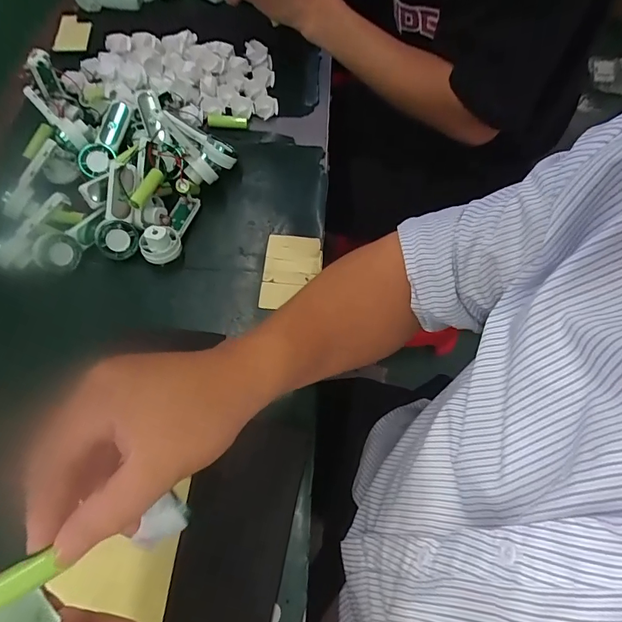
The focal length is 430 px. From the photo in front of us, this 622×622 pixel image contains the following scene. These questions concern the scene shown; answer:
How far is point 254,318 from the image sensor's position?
424mm

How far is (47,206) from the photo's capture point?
1.377ft

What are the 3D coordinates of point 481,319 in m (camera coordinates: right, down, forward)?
(0.135, 0.006, 0.340)

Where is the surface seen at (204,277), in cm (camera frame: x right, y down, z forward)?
(-11.2, -3.6, 45.3)

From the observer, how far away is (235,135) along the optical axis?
0.54 m

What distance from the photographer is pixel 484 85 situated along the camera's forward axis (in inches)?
21.43

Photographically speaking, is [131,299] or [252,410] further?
[131,299]

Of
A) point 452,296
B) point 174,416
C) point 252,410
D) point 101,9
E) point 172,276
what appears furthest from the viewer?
point 101,9

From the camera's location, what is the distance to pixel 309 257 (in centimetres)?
45.9

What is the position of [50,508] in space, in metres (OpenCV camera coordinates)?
(-0.122, 0.092, 0.202)

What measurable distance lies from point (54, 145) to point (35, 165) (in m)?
0.03

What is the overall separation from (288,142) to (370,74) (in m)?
0.13

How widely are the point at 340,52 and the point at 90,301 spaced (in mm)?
416

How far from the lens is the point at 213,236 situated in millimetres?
470

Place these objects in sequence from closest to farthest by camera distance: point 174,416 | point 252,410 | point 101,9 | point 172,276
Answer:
point 174,416, point 252,410, point 172,276, point 101,9

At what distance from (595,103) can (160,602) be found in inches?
96.77

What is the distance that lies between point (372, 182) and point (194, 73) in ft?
1.42

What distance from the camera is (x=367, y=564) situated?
1.141 feet

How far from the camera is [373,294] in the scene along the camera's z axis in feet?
1.10

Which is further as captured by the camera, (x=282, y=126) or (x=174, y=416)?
(x=282, y=126)

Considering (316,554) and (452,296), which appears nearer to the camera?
(452,296)

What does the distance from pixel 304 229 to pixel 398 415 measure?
25.0 centimetres

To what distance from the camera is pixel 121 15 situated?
2.259 feet
